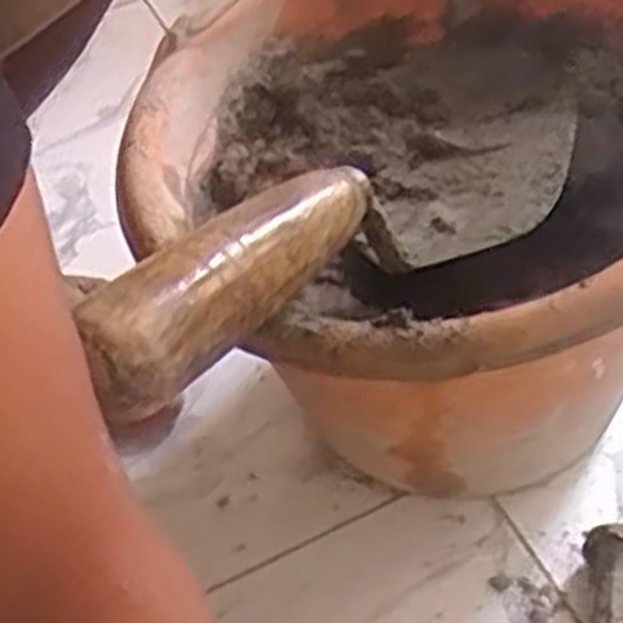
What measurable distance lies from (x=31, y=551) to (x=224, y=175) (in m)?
0.241

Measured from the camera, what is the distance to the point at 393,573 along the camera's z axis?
437 millimetres

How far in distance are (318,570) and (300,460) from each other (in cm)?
5.7

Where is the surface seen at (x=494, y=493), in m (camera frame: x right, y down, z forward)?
(0.080, 0.080, 0.443)

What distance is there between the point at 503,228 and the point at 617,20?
13.1cm

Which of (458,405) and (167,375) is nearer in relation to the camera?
(167,375)

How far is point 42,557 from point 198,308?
0.084 meters

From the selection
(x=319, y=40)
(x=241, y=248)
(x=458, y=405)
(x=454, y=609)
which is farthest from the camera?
(x=319, y=40)

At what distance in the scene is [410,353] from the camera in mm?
304

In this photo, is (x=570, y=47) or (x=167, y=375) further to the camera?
(x=570, y=47)

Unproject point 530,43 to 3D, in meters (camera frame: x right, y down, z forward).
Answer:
(0.102, -0.125, 0.469)

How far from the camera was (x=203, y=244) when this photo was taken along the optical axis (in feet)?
0.940

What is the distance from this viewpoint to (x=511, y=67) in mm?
467

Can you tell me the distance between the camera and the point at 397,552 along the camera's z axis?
0.443 meters

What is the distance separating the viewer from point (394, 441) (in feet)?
1.315

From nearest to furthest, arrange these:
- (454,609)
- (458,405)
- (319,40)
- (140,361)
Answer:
(140,361) < (458,405) < (454,609) < (319,40)

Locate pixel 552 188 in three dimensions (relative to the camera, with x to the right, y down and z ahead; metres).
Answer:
(0.091, -0.047, 0.381)

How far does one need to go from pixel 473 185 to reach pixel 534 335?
0.121m

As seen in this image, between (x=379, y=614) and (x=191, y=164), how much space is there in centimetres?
20.1

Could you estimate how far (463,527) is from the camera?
44.5 centimetres

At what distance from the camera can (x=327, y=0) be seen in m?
0.472

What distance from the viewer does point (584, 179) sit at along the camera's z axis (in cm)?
43.0

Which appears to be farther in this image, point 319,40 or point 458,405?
point 319,40
